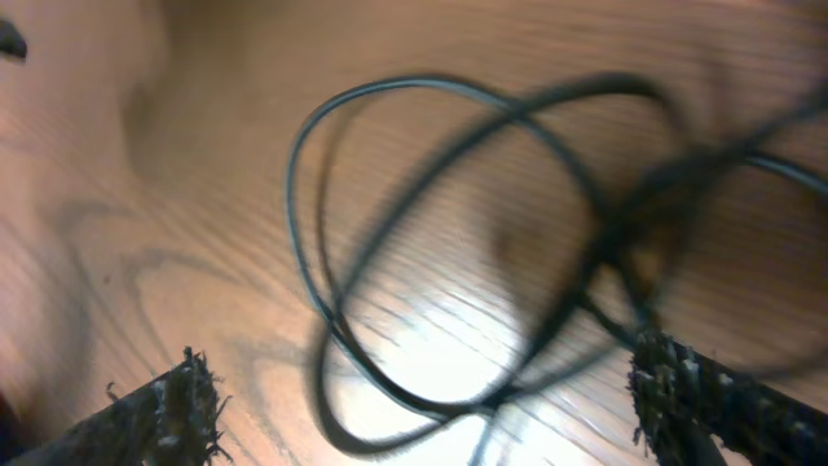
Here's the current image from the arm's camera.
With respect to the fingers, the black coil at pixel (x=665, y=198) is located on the right.
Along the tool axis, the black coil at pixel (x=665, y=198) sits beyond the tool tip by 0.067 meters.
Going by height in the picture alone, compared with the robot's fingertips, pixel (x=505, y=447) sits lower.
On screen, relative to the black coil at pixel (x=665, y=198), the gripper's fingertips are lower.
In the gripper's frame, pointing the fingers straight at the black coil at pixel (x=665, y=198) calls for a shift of 0.089 meters right and 0.021 meters up.
